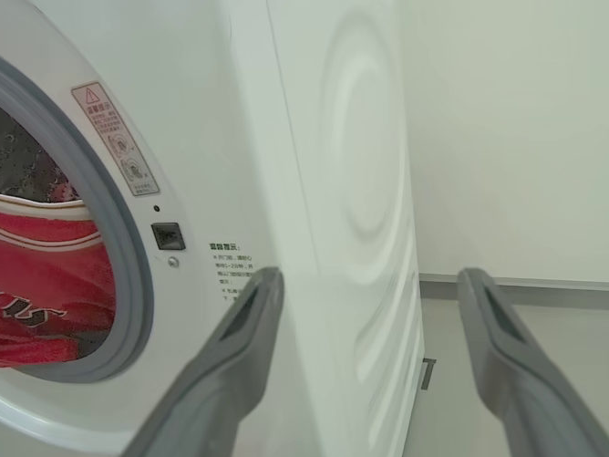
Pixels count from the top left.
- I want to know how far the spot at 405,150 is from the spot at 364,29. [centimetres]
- 26 centimetres.
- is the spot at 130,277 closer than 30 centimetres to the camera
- No.
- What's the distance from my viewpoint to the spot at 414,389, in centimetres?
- 78 centimetres.
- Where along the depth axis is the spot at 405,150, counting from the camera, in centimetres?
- 72 centimetres.
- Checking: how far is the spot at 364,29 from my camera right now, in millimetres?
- 490 millimetres.
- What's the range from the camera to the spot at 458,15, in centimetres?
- 80 centimetres.
